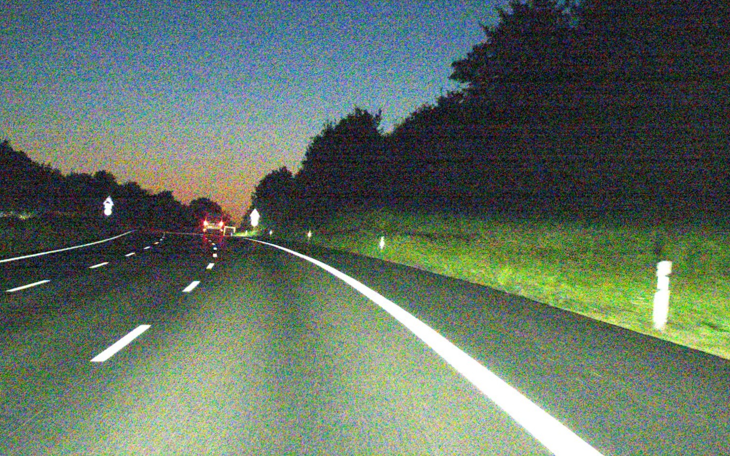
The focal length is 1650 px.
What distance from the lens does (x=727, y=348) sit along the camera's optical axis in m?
19.8

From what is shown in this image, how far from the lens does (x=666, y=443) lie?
11.4m

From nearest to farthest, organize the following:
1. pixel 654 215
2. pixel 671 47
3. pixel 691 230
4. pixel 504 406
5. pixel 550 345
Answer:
pixel 504 406 → pixel 550 345 → pixel 691 230 → pixel 654 215 → pixel 671 47

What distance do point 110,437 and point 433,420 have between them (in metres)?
2.62

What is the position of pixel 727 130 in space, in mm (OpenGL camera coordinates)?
(7528, 2017, -34403)

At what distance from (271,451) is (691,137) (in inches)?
1119

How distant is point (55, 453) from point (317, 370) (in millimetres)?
6292

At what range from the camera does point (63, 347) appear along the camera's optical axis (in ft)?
63.8

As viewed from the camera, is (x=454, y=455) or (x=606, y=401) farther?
(x=606, y=401)

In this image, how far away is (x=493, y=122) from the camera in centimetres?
7343

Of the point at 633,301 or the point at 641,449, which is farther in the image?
the point at 633,301

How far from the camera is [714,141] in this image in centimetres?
3468

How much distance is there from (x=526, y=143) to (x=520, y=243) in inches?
592

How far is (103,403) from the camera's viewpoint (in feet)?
45.3

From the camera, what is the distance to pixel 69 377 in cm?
1603

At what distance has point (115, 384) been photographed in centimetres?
1552

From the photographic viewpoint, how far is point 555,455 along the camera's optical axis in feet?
35.7

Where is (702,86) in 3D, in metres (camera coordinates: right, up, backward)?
(7.64, 3.17, -37.44)

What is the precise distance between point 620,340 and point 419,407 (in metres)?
8.07

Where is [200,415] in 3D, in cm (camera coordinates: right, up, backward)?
(-129, -146, -1287)

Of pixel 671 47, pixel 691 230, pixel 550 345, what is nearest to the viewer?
pixel 550 345

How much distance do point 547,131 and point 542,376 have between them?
148 feet

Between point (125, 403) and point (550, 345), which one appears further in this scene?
point (550, 345)
